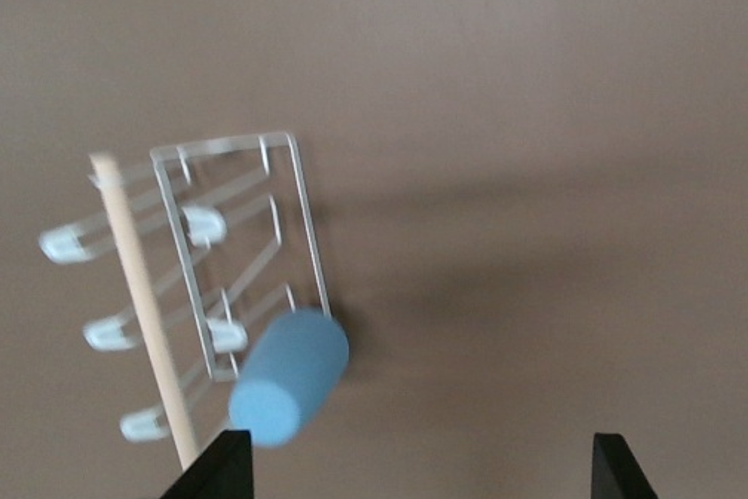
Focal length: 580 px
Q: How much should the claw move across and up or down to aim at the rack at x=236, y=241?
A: 8.0 inches left and 0.5 inches up
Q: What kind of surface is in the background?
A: It is a plain, smooth, brownish surface.
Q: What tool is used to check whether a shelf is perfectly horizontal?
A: A spirit level
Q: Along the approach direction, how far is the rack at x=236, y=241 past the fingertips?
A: 14.9 inches
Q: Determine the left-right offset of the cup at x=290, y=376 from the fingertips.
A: 4.7 inches left
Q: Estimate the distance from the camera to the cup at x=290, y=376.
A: 17.0 inches
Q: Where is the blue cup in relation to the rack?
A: The blue cup is on the rack, at the end nearest the gripper.
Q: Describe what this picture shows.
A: A pale wire rack with a wooden bar and a blue cup on it sits against a plain brown surface, with dark gripper fingertips at the bottom edge.
